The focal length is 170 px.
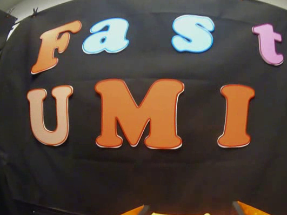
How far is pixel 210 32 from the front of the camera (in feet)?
2.465

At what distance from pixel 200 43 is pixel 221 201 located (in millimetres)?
899

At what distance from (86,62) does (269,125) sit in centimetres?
95.3

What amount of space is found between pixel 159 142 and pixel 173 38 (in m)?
0.556

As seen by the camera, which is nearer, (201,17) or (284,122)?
(284,122)

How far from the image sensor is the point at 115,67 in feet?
2.565

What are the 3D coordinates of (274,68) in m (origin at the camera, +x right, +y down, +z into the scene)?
(0.635, -0.260, 0.684)

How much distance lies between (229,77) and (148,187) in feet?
2.274

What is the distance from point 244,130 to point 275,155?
0.803 ft

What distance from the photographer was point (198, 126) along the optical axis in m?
0.709

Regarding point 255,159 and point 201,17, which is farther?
point 201,17

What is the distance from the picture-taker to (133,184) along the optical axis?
73.6cm

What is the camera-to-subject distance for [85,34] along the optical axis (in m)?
0.829

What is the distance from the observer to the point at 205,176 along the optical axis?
69.3 centimetres

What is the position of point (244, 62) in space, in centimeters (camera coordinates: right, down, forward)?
(45.5, -26.7, 70.6)

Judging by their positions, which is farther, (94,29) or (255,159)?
(94,29)

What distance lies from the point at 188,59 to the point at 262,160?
2.165 ft

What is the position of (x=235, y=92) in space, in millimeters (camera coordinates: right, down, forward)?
(398, -90, 698)

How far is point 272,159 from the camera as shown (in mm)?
645

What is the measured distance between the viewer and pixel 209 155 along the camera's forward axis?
0.696 m

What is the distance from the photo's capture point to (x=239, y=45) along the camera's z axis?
2.357 ft
